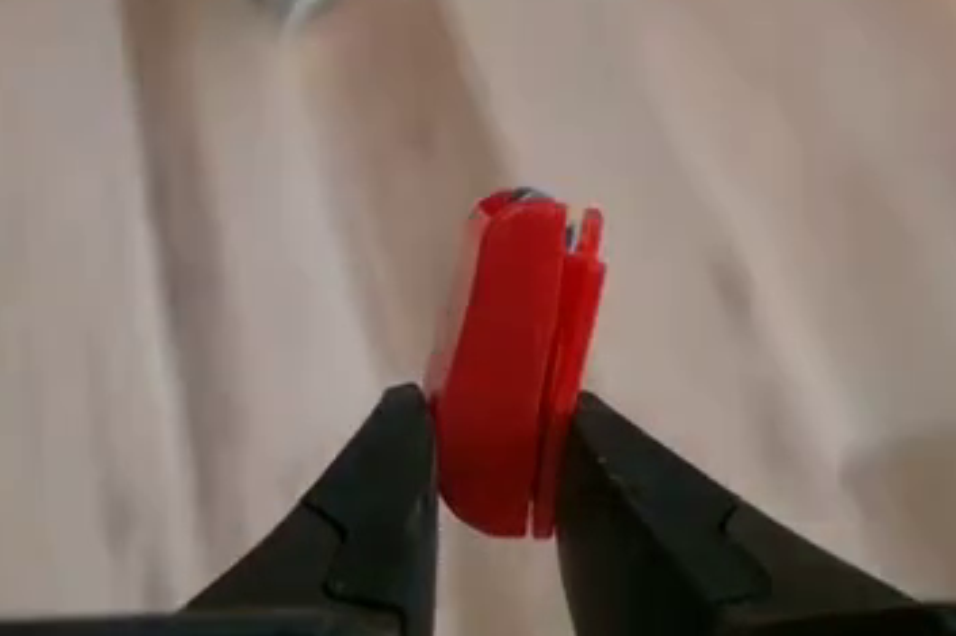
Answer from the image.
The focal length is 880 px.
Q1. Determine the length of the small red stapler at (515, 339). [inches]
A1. 1.5 inches.

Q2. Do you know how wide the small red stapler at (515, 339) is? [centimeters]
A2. Around 1.6 centimeters across.

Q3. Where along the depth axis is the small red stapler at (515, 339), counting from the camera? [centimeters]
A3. The camera is 9.7 centimeters from the small red stapler at (515, 339).

